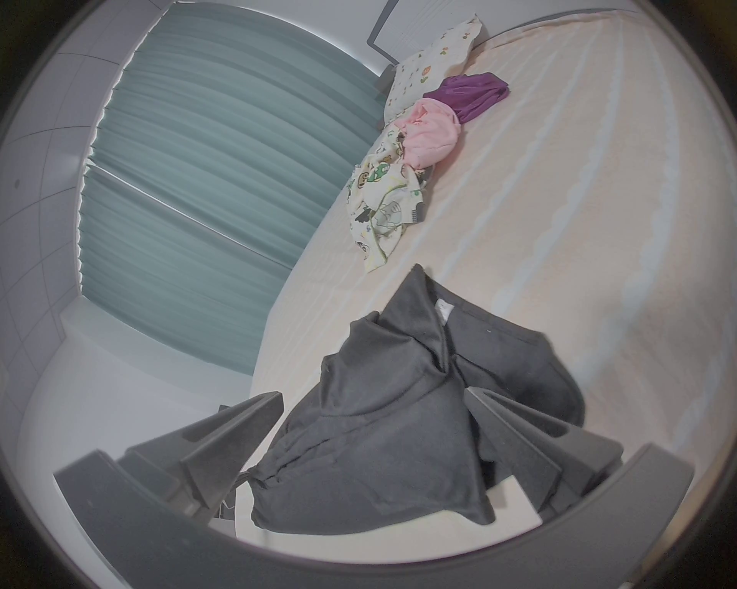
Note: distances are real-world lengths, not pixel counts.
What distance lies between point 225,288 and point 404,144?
1.938 m

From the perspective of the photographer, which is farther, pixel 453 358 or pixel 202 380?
pixel 202 380

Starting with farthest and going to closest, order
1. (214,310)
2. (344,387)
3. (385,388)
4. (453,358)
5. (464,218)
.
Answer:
(214,310)
(344,387)
(464,218)
(385,388)
(453,358)

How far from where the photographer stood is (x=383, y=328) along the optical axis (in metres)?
0.218

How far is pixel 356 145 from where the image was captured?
1.301m

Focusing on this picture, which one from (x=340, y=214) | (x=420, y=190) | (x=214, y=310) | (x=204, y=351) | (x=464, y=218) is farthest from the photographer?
(x=204, y=351)

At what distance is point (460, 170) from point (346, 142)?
1.444m

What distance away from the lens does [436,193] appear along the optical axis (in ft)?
0.903

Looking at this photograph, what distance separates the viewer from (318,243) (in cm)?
92.0

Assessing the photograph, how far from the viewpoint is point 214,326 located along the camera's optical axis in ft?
5.852

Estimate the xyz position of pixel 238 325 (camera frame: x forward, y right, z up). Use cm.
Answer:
(186.1, -136.0, -31.7)

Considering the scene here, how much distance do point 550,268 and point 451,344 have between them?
9.9 centimetres

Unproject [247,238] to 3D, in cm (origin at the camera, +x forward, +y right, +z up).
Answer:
(145.9, -100.2, 47.2)

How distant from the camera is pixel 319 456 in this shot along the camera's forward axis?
0.688 ft

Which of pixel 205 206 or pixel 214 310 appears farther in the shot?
pixel 214 310

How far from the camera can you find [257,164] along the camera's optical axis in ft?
3.913

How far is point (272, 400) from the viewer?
0.079 m

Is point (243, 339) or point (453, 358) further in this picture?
point (243, 339)

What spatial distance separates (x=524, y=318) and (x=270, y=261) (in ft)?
5.931

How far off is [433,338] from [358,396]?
10.8cm

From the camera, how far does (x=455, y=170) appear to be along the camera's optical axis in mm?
258

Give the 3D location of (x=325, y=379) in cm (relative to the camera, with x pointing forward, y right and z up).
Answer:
(26.6, -6.0, -11.9)

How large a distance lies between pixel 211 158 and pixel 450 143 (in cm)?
171.9
